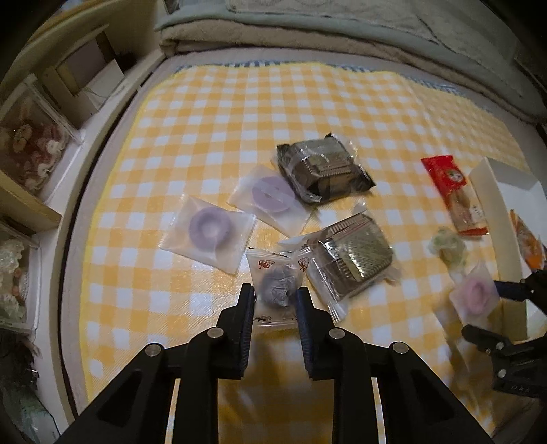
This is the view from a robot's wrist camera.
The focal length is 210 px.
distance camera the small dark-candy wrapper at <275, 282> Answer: 130 millimeters
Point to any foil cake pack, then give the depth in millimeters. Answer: <351, 256>, 152 millimeters
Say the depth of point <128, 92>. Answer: 318 millimeters
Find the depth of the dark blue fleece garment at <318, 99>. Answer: Dark blue fleece garment not found
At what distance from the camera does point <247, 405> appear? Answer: 133 millimeters
